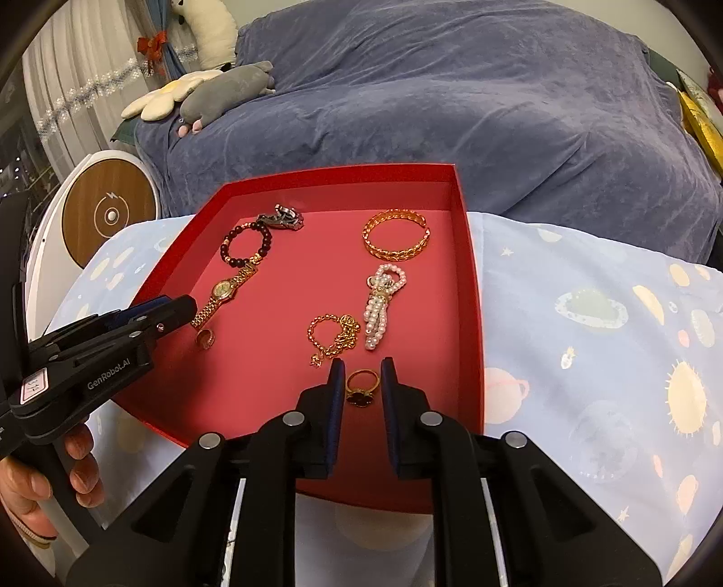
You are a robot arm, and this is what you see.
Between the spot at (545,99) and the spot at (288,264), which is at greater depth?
I think the spot at (545,99).

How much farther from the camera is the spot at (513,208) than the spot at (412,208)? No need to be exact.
by 33 cm

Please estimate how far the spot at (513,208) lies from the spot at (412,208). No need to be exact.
Best guess: 48 cm.

